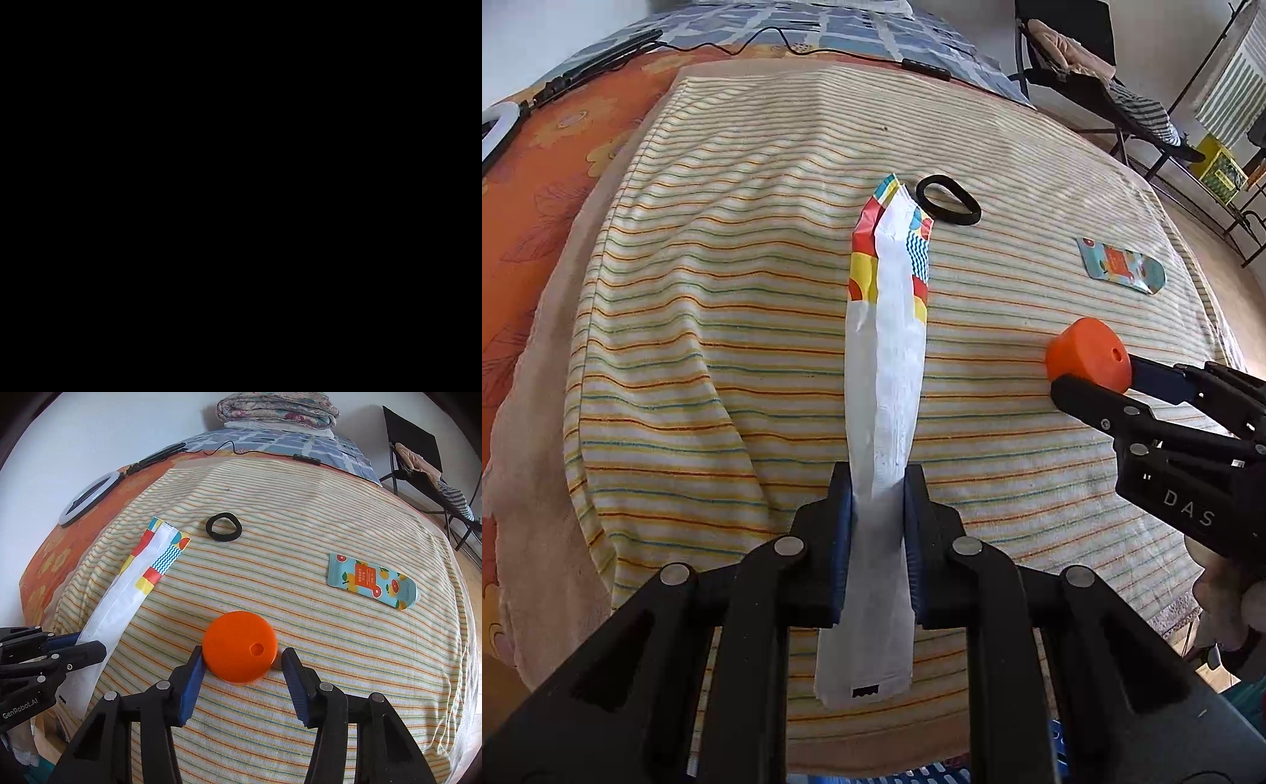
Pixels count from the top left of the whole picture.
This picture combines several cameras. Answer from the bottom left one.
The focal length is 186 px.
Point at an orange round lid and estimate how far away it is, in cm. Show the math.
Location: (239, 651)
Edges: (206, 630), (272, 663)
Apparent size = √((272 - 206)² + (663 - 630)²) = 74 px
Real size ≈ 4.4 cm
Distance = focal length · real size / apparent size = 186 · 4.4 / 74 = 11.1 cm
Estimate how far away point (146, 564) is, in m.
0.14
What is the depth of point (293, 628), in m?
0.13
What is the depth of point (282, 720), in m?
0.10
